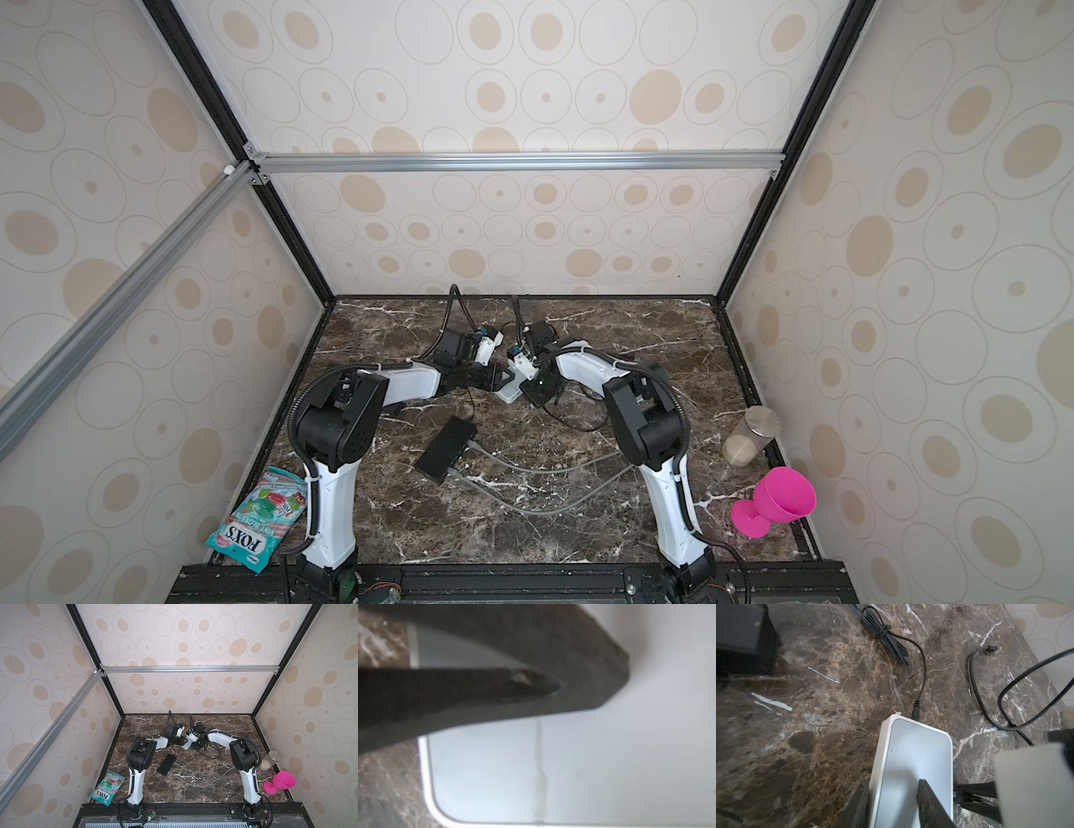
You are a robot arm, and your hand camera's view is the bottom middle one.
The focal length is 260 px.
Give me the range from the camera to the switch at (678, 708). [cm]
Depth: 6.4cm.
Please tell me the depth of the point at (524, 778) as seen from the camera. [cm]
It's roughly 7.7cm from the lens.
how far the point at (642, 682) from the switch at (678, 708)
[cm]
About 1.2cm, straight-line.
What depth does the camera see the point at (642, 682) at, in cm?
Depth: 6.7cm.
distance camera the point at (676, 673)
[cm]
Somewhere near 6.4cm.
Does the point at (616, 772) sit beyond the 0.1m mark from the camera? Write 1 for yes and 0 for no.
0
